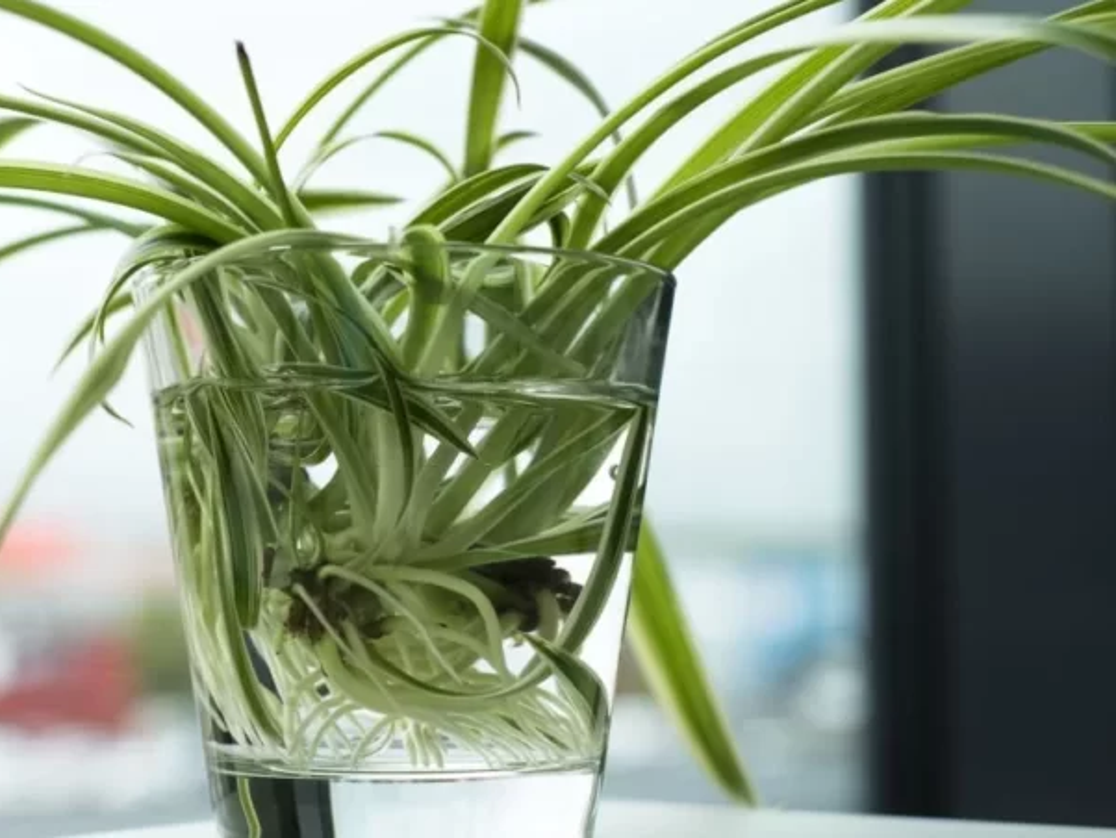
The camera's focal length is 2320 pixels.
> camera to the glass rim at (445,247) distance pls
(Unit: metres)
0.366
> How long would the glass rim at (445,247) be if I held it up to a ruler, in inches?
3.4
